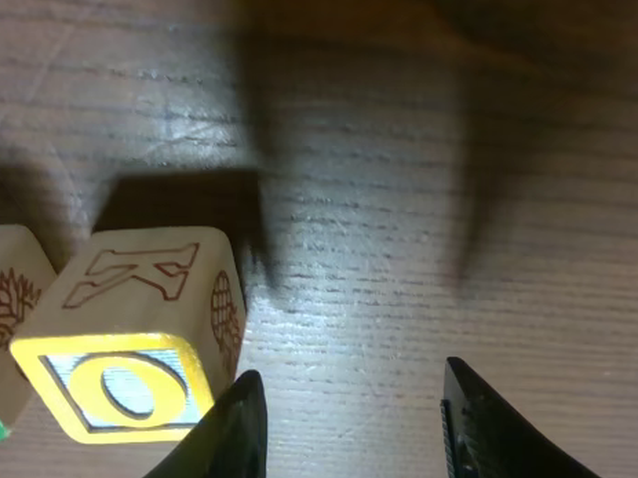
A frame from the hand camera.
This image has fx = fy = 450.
How far does the camera sit from the spot at pixel 324,73? No need to be exact. Reply in plain English.
Measured from the camera, the spot at pixel 324,73 is 8 centimetres away.
What is the distance between the camera and the spot at pixel 339,340? No need to be exact. Reply in plain English.
The spot at pixel 339,340 is at a depth of 11 centimetres.
So how far away from us is the spot at pixel 492,409 in this picture? No need to be exact. Reply in plain English.
In camera coordinates, the spot at pixel 492,409 has a depth of 7 centimetres.
What's the distance to the spot at pixel 48,28 from the camera position? No need to be exact. Reply in plain English.
Measured from the camera, the spot at pixel 48,28 is 7 centimetres away.
Give me the depth of the spot at pixel 478,314. No need to be exact. Reply in plain English.
The spot at pixel 478,314 is at a depth of 11 centimetres.
Would you say the spot at pixel 323,69 lies more than 4.2 centimetres from where the camera is? Answer yes or no.
Yes
How far are the spot at pixel 97,331 and the spot at pixel 478,314 from each other? No need to be exact. Reply in plain English.
The vector from the spot at pixel 97,331 to the spot at pixel 478,314 has a length of 8 centimetres.
